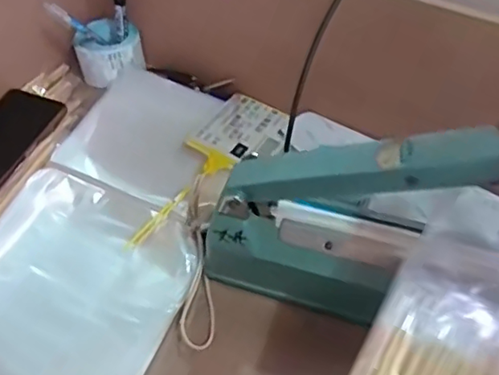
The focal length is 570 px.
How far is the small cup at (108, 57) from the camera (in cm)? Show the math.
Opposite edges: (77, 62), (140, 39)
Physical size ≈ 8.0 cm
Size in pixels = √((140 − 77)² + (62 − 39)²) = 67 px
Depth = focal length × physical size / size in pixels = 570 × 8.0 / 67 = 68.1 cm
